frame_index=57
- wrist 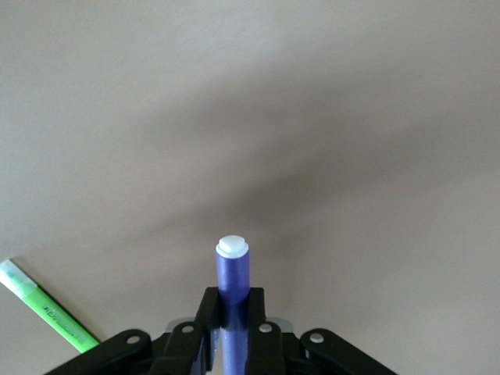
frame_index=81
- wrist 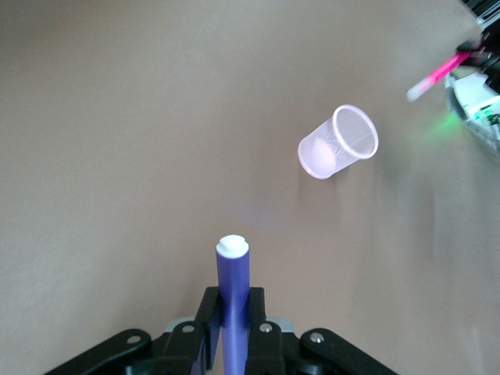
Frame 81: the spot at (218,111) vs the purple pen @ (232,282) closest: purple pen @ (232,282)
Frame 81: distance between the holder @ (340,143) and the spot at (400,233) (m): 0.254
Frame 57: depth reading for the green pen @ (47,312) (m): 0.282
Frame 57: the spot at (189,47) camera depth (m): 0.192
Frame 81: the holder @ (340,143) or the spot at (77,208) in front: spot at (77,208)
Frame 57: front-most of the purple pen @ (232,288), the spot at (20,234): purple pen @ (232,288)
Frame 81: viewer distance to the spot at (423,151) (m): 0.722
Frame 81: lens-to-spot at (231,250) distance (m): 0.140
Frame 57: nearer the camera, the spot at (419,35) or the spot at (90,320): spot at (419,35)
